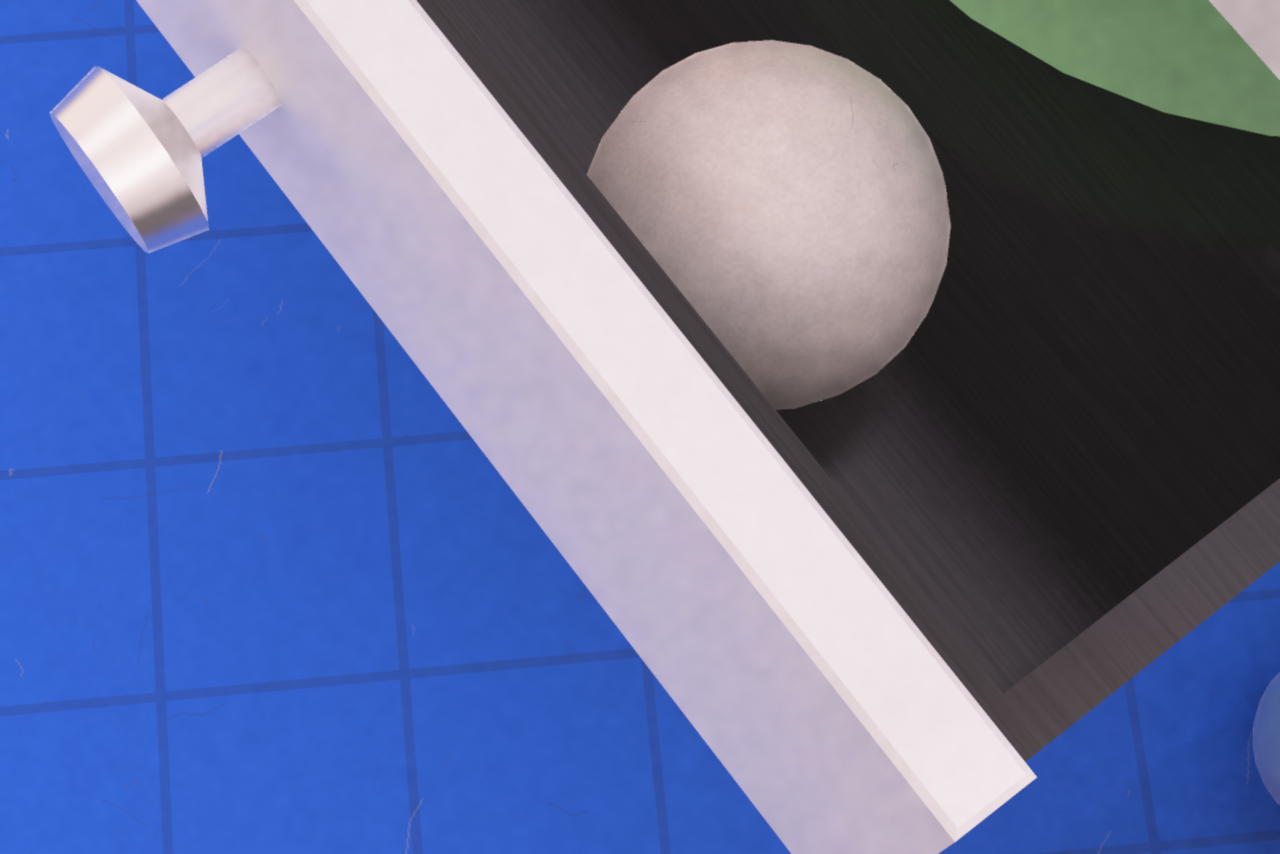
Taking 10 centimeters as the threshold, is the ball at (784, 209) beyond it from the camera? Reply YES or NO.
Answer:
YES.
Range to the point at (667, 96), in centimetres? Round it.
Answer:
35 centimeters.
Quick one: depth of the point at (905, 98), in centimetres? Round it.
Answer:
41 centimeters.
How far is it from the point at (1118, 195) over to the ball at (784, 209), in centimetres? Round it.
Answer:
9 centimeters.
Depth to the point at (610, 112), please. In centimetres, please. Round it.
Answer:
41 centimeters.
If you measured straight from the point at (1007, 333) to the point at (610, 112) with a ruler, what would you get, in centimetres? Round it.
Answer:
8 centimeters.
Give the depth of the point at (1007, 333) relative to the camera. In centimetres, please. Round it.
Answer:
40 centimeters.
